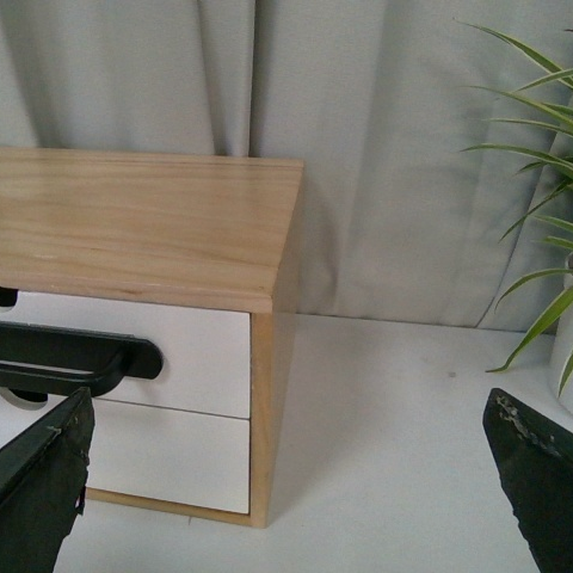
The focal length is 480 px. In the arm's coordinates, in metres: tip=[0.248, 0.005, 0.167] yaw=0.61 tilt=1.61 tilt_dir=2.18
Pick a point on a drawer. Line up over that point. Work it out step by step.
Drawer: pixel (198, 346)
Where the gripper would land: (273, 565)
Gap right in the picture ≈ -0.033 m
Gap up in the picture ≈ 0.151 m
Picture right, in the arm's axes = (cos(yaw), sin(yaw)) = (cos(0.61), sin(0.61)) = (0.820, 0.573)
Picture up, in the arm's axes = (-sin(yaw), cos(yaw)) = (-0.573, 0.820)
Move = gap right × picture right + gap up × picture up = -0.033 × (0.820, 0.573) + 0.151 × (-0.573, 0.820) = (-0.114, 0.105) m
Goal = tip + move = (0.248, 0.005) + (-0.114, 0.105) = (0.134, 0.110) m
Distance to move = √((-0.114)² + 0.105²) = 0.155 m
Lined up already (within 0.02 m)? 0.155 ≥ 0.02, so no
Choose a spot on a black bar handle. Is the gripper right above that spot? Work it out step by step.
Black bar handle: pixel (2, 349)
Where the gripper would land: (273, 565)
Gap right in the picture ≈ -0.156 m
Gap up in the picture ≈ 0.163 m
Picture right, in the arm's axes = (cos(yaw), sin(yaw)) = (cos(0.61), sin(0.61)) = (0.820, 0.573)
Picture up, in the arm's axes = (-sin(yaw), cos(yaw)) = (-0.573, 0.820)
Move = gap right × picture right + gap up × picture up = -0.156 × (0.820, 0.573) + 0.163 × (-0.573, 0.820) = (-0.221, 0.044) m
Goal = tip + move = (0.248, 0.005) + (-0.221, 0.044) = (0.027, 0.049) m
Distance to move = √((-0.221)² + 0.044²) = 0.225 m
Lined up (within 0.02 m)? 0.225 ≥ 0.02, so no
